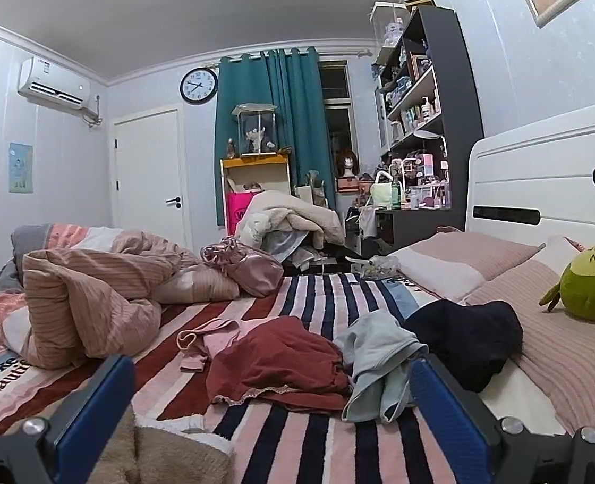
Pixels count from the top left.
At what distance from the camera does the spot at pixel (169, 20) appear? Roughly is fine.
Around 2.3 meters.
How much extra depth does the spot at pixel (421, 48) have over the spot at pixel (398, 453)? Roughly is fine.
1.5 meters behind.
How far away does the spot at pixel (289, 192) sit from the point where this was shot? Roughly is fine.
3.1 meters.
